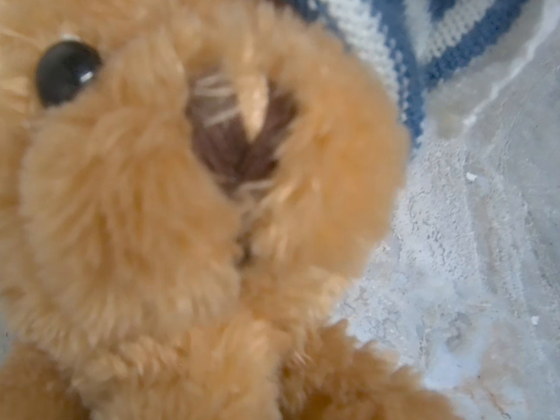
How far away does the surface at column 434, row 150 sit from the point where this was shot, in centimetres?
27 centimetres
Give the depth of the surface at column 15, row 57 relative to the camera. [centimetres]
6 centimetres
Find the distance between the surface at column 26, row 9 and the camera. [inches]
2 inches
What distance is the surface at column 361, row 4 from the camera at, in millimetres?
69 millimetres
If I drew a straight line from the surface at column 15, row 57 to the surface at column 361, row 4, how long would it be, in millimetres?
66 millimetres
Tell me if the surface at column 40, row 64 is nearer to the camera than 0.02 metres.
no
